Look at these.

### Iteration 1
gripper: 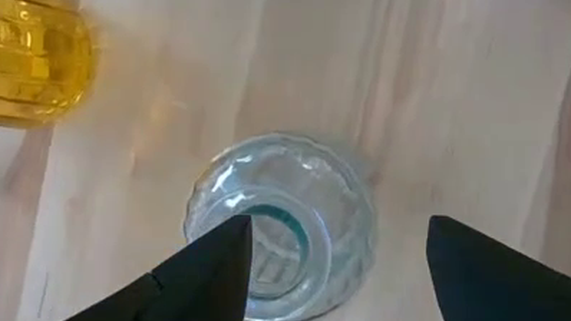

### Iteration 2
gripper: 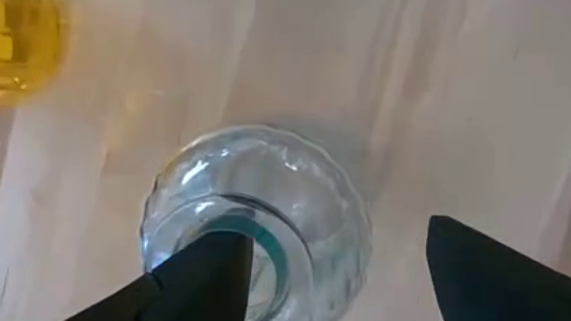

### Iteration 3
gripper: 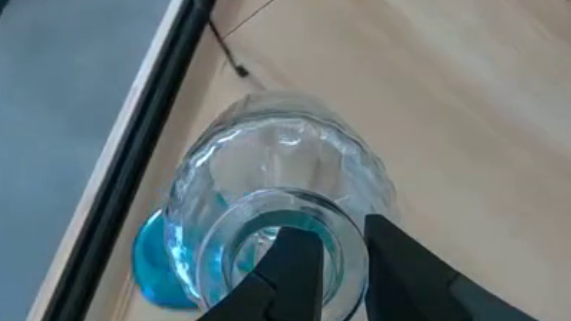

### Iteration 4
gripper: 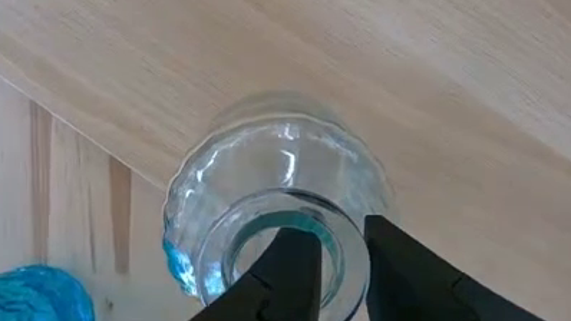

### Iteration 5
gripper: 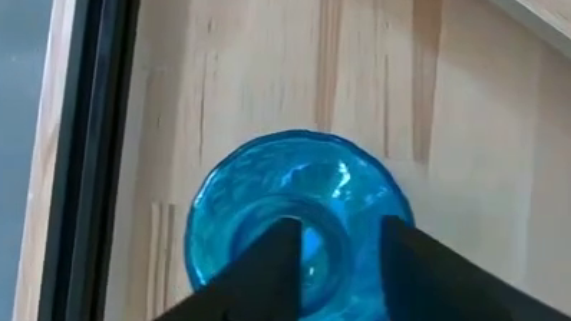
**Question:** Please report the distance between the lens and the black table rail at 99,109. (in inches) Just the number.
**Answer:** 7.8

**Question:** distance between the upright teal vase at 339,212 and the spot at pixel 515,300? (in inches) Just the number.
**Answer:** 1.9

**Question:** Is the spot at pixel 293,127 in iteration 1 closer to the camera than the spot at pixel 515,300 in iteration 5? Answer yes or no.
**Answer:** no

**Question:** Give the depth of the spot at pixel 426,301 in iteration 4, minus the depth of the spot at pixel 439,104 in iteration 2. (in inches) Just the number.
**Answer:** -4.2

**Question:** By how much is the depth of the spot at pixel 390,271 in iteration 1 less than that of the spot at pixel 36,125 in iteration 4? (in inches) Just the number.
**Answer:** 1.7

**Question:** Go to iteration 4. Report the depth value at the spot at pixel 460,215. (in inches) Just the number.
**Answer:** 7.8

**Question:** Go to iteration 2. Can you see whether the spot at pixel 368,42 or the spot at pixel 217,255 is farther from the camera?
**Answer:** spot at pixel 368,42

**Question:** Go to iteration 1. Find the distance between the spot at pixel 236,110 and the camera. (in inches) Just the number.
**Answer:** 8.4

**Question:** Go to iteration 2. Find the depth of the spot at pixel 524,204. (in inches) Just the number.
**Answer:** 6.8

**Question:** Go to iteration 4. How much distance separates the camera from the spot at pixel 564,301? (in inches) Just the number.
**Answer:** 7.8

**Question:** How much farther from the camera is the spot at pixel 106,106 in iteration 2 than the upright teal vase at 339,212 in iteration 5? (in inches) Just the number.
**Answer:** 3.3

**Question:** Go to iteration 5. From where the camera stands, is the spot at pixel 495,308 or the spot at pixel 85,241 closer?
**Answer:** spot at pixel 495,308

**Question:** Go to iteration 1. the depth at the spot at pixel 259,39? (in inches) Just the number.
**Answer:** 8.2

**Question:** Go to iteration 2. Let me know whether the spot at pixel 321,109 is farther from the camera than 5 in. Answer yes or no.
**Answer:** yes

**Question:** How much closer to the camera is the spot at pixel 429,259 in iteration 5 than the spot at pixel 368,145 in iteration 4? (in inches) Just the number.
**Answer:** 4.8

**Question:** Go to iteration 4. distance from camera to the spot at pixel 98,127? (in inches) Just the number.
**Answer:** 8.1

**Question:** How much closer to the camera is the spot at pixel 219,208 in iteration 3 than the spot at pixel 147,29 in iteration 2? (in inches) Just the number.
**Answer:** 3.0

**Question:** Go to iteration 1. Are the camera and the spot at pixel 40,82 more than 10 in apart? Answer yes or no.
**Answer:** no

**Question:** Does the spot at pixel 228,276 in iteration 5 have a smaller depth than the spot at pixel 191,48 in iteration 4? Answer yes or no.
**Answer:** yes

